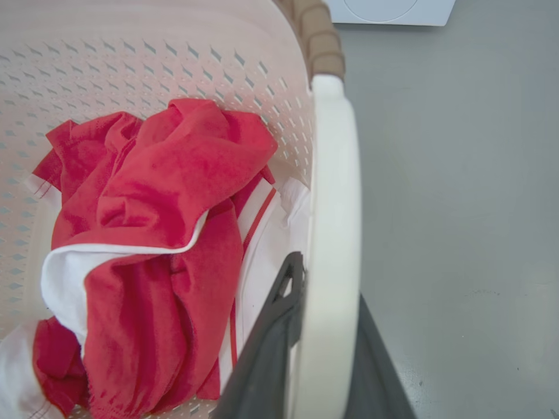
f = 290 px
the point at (193,222)/the point at (128,89) closer to camera ... The point at (193,222)
camera-to-point at (261,275) distance ... 16.7cm
camera-to-point at (106,36) distance ... 16.2cm
real distance the point at (220,187) to the point at (193,222) ... 2.1cm
direct distance the point at (261,275)–the point at (13,135) ... 19.7cm
measured depth of the point at (487,277) ... 18.5cm
deeper object, the point at (13,135) vs the point at (220,187) ... The point at (13,135)
